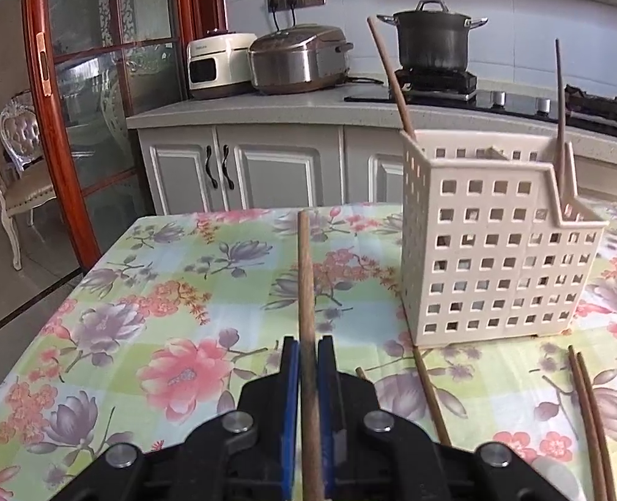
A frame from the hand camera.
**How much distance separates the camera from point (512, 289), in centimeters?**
24.1cm or so.

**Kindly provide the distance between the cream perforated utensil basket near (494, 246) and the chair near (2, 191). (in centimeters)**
It's about 272.6cm.

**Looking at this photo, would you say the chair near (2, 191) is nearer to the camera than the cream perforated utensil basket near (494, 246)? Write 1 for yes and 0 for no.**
0

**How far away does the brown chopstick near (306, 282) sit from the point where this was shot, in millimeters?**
Estimated at 160mm.

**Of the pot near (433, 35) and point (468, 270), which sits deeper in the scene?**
The pot near (433, 35), I'd say.

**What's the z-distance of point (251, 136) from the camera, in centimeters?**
It's about 93.9cm away.

